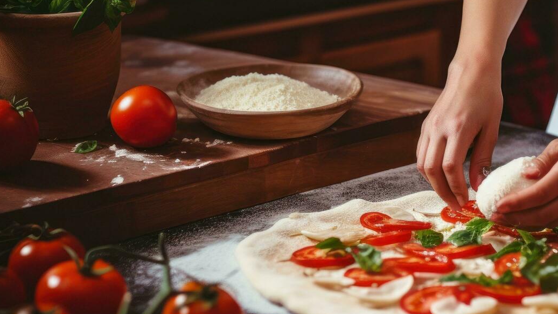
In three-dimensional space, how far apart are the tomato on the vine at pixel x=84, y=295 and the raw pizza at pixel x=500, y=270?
342 mm
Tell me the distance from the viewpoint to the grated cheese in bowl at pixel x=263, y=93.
1325 mm
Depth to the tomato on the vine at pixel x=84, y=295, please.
947 mm
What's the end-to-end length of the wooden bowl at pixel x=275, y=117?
173 mm
